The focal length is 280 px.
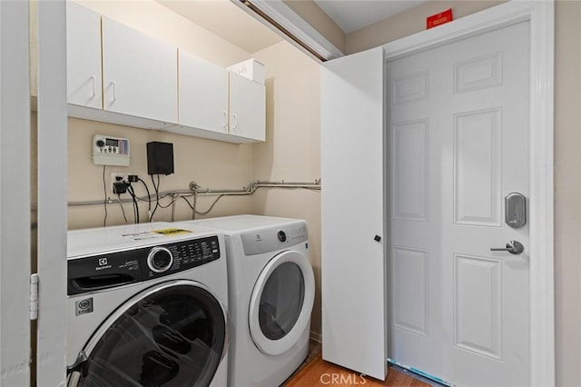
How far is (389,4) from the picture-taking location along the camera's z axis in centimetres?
168

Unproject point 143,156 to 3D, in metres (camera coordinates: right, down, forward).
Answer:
(-0.95, -0.24, 1.79)

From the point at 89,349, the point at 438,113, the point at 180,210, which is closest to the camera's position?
the point at 89,349

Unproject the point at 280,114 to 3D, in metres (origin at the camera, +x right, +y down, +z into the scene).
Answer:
(-0.08, -0.65, 2.29)

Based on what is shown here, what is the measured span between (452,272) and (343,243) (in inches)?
25.5

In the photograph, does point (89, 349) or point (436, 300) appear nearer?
point (89, 349)

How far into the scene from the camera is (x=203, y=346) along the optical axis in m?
1.25

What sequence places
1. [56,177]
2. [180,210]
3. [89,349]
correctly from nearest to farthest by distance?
[56,177]
[89,349]
[180,210]

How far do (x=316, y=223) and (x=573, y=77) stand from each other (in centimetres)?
158

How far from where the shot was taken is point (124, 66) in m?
1.42

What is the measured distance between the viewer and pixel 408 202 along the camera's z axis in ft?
5.84

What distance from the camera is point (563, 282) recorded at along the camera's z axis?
1.28 metres

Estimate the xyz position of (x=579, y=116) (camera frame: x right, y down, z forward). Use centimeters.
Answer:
(129, -34, 123)

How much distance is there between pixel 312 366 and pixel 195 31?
250 centimetres

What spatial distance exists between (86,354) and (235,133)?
4.91 feet

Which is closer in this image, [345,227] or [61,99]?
[61,99]

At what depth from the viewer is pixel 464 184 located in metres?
1.58

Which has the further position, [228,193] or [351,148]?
[228,193]

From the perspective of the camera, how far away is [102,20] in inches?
52.3

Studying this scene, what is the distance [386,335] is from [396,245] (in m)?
0.56

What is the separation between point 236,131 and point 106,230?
1.04 meters

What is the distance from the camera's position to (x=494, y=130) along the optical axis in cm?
148

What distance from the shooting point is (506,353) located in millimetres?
1466
